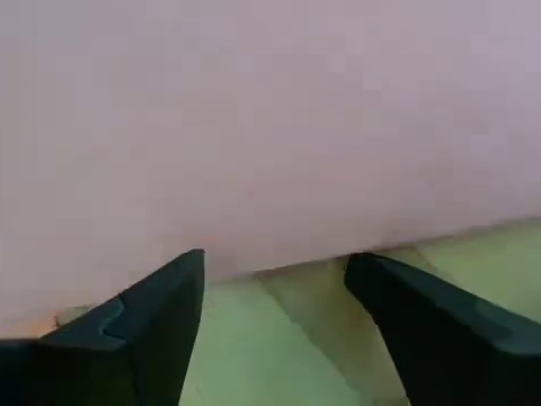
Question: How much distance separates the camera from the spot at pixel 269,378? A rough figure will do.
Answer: The camera is 0.12 metres from the spot at pixel 269,378.

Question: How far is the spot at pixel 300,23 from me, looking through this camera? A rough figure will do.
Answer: The camera is 0.11 metres from the spot at pixel 300,23.

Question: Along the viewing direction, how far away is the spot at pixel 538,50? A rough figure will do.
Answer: The spot at pixel 538,50 sits about 0.09 metres away.

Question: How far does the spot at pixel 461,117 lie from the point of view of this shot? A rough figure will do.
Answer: It's 0.10 metres away.

